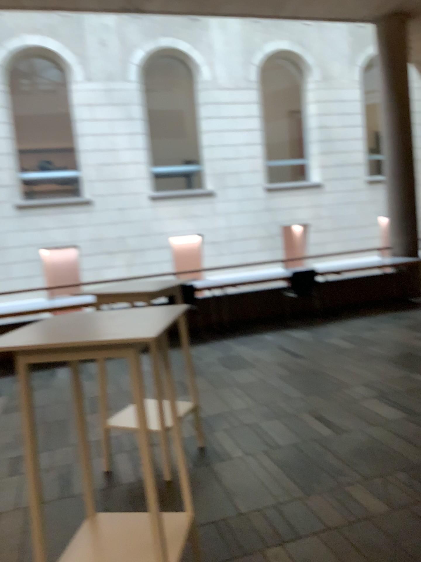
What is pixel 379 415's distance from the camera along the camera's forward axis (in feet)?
11.5

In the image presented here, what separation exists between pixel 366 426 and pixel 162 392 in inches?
77.1

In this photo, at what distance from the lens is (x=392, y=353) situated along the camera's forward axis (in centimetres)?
494

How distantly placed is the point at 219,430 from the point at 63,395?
1.76 metres

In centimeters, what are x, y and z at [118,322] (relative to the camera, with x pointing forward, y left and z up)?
(173, 34, -16)

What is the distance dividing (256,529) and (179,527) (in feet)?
1.90

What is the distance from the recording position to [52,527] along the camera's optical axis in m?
2.47

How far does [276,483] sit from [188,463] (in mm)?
609

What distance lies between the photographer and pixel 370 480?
2645mm

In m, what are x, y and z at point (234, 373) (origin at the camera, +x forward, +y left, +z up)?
(4.84, -0.24, -0.96)

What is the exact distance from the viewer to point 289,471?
282 centimetres

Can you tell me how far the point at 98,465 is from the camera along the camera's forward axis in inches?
121

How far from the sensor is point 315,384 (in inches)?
168

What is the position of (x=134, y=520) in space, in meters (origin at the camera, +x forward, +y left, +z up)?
(2.00, 0.33, -1.01)

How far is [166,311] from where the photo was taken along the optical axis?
5.85ft

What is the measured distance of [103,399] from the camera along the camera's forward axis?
2473mm

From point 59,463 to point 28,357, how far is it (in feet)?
6.63
